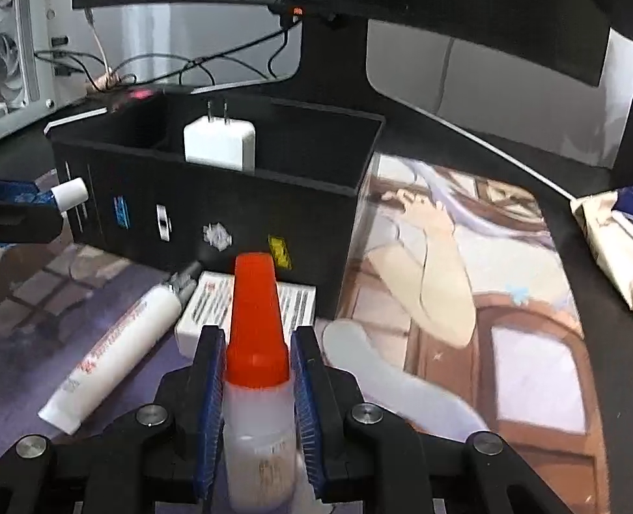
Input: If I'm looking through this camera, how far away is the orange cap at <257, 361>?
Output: about 10.9 centimeters
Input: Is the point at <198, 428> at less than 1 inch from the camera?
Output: nope
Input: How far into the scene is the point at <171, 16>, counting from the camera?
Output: about 56.3 centimeters
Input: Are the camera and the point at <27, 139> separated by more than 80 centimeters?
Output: nope
